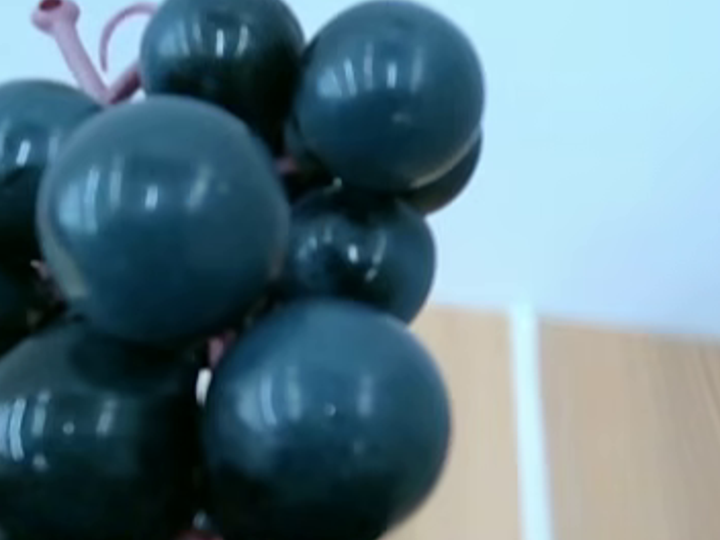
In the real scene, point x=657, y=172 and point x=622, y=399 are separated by 13 centimeters, point to point.
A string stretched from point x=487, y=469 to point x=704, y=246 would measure 14 centimeters.
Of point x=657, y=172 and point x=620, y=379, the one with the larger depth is point x=620, y=379.
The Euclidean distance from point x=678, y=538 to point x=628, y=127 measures 19 centimeters.
